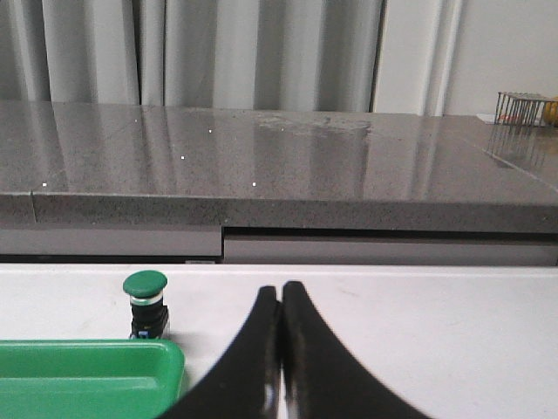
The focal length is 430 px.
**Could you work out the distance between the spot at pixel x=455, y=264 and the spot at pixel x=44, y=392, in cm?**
51.1 cm.

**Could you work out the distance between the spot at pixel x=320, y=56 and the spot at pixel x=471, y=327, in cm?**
78.5 cm.

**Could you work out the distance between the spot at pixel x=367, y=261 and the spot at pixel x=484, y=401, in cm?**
24.0 cm.

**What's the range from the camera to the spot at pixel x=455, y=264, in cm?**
60.3 cm.

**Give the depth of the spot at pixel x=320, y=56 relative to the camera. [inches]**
42.3 in.

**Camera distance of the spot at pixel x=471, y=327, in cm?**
47.6 cm.

